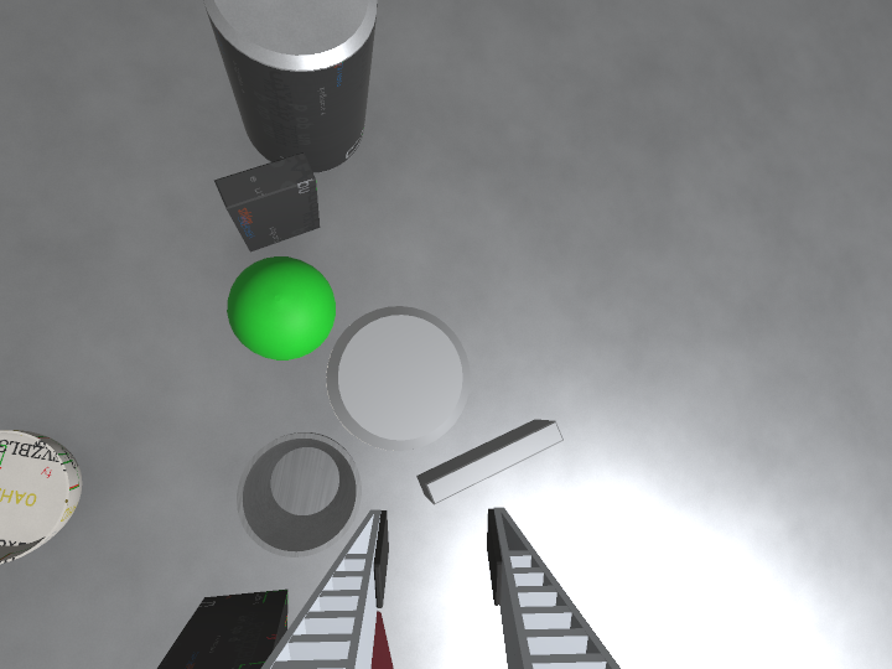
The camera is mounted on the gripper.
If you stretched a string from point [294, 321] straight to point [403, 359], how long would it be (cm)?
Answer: 10 cm
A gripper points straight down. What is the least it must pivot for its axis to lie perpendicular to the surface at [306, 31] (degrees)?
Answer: 0 deg
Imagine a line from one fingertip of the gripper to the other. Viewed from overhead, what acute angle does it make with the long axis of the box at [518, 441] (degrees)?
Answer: 23 deg
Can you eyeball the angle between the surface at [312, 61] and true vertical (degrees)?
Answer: 46 deg
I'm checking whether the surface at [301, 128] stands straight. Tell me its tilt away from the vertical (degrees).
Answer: 0 deg
